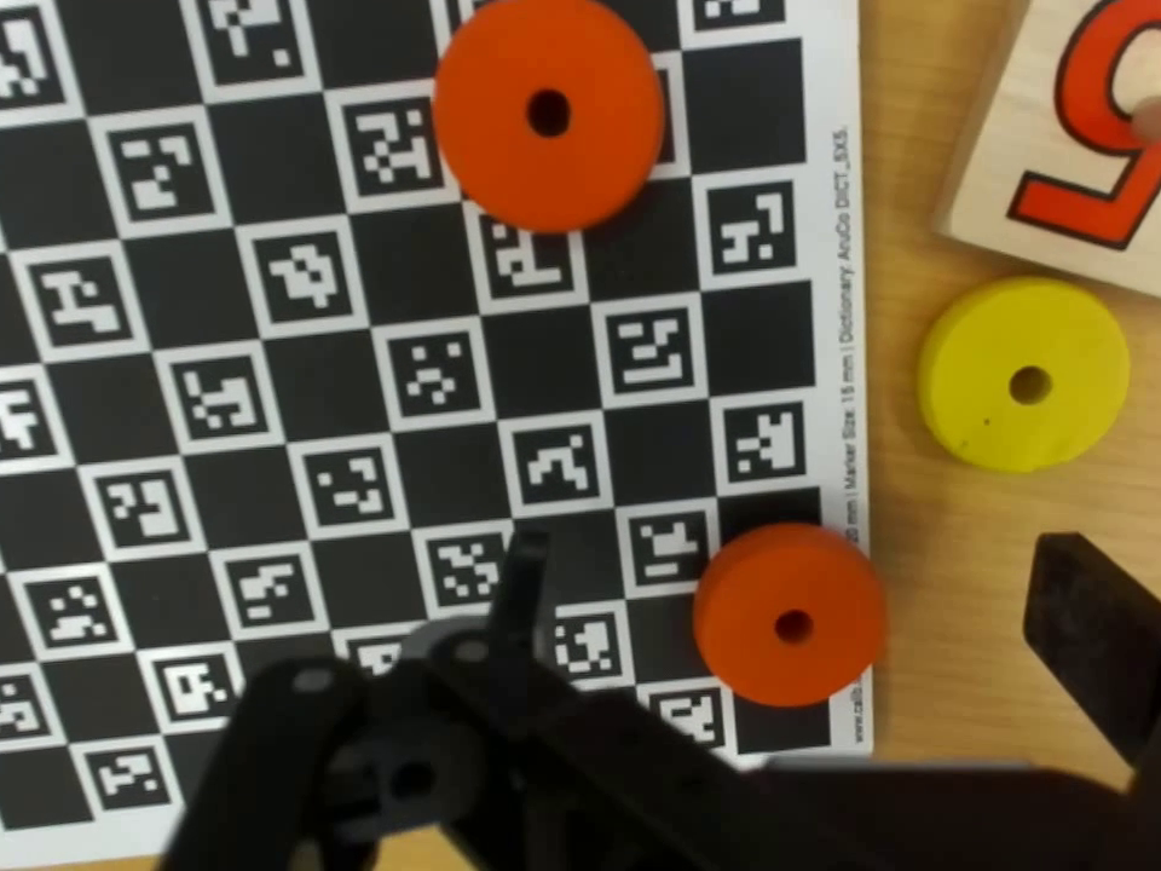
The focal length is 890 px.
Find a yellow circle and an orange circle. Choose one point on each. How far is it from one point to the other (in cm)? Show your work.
Yellow circle: at (975, 387), depth ~ 16.2 cm
Orange circle: at (768, 663), depth ~ 17.2 cm
Difference in the image plane ~ 6.4 cm
Depth difference = 17.2 - 16.2 = 1.0 cm
Straight-line distance = sqrt(difference in the image plane**2 + depth difference**2) = sqrt(6.4**2 + 1.0**2) = 6.5 cm
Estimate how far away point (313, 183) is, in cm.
15.3
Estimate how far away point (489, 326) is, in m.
0.161
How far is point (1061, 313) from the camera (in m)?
0.157
